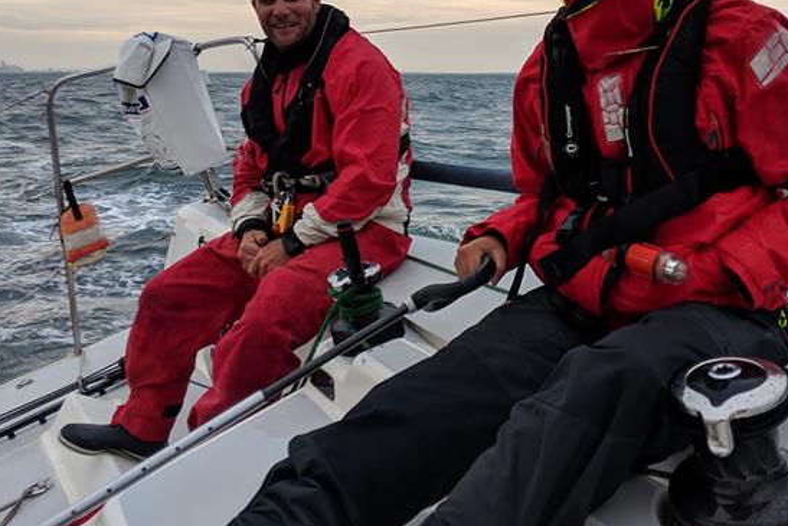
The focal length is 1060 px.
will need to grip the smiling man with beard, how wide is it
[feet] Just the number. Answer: 1.3
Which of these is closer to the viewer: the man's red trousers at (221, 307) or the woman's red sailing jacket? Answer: woman's red sailing jacket
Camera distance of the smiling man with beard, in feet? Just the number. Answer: 8.4
